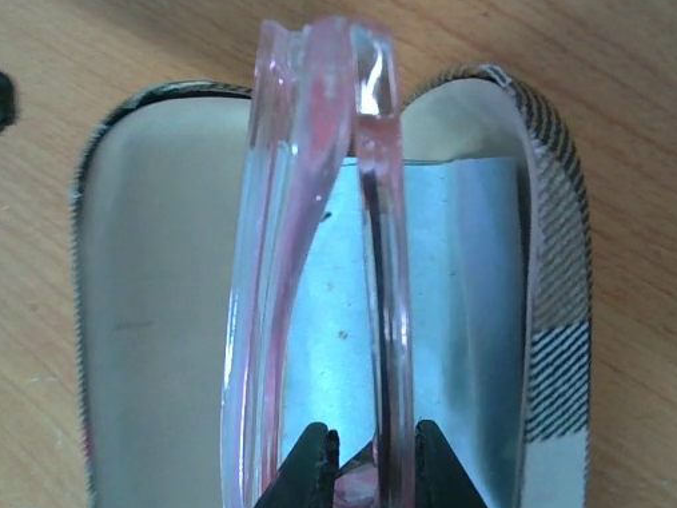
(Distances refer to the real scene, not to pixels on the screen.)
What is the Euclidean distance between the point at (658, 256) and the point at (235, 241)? about 91 mm
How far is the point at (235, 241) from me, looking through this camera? about 120 mm
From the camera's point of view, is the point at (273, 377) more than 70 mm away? yep
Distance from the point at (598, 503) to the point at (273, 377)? about 81 mm
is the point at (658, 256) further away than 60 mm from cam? yep
